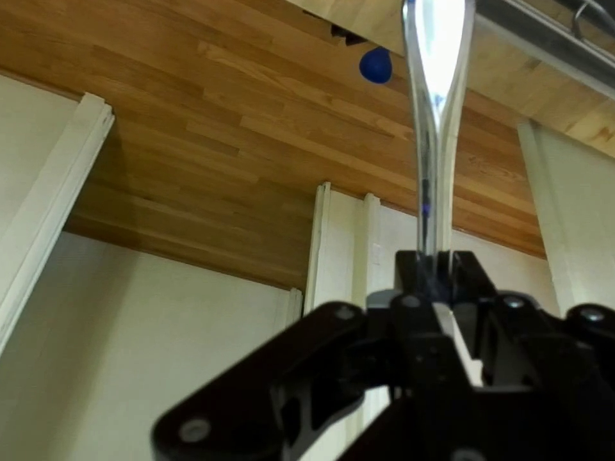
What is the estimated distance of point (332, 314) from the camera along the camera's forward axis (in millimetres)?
118

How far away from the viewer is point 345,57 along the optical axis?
4.949 feet

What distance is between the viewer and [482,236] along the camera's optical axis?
2.113 meters

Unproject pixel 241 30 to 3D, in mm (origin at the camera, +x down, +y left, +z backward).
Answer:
(-624, 203, -1489)

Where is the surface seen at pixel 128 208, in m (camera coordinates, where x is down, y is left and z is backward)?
(-0.105, 0.843, -2.313)

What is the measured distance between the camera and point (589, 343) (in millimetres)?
109

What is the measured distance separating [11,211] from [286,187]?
3.199 ft

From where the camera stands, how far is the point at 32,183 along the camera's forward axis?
5.278 ft

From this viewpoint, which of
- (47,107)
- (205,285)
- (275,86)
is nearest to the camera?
(275,86)

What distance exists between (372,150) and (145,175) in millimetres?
1001

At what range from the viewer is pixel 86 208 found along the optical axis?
2.352 meters

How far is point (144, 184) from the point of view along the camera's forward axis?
2.159 meters

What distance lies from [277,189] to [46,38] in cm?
96.1

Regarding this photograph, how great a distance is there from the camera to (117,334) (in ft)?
7.824

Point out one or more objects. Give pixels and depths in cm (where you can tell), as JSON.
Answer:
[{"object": "knife", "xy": [436, 83]}, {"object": "dish dryer", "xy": [614, 57], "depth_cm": 34.0}]

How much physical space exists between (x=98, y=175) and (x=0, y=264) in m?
0.801

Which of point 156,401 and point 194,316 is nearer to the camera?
point 156,401

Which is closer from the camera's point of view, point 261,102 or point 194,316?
point 261,102
